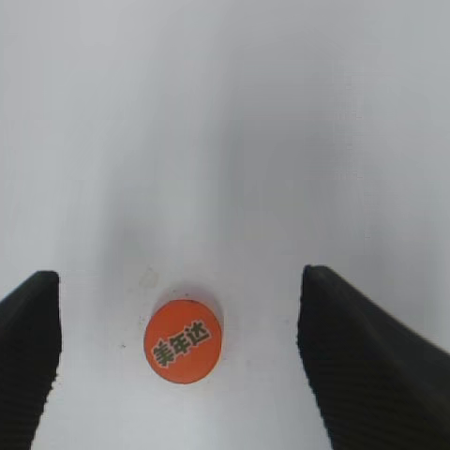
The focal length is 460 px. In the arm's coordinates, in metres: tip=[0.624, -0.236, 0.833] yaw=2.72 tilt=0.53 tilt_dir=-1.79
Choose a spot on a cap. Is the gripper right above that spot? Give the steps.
Cap: pixel (182, 340)
Spot straight below the gripper: (194, 287)
Offset right in the image: about -0.003 m
Offset up in the image: about -0.017 m
Image right, in the arm's axes = (cos(yaw), sin(yaw)) = (cos(2.72), sin(2.72)) = (-0.912, 0.409)
Image up, in the arm's axes = (-sin(yaw), cos(yaw)) = (-0.409, -0.912)
Move = offset right * image right + offset up * image up = -0.003 * (-0.912, 0.409) + (-0.017) * (-0.409, -0.912) = (0.010, 0.014) m
Target = tip + move = (0.624, -0.236) + (0.010, 0.014) = (0.634, -0.222) m
Distance to move = sqrt(0.010^2 + 0.014^2) = 0.017 m
Lined up (within 0.02 m)? 0.017 < 0.02, so yes
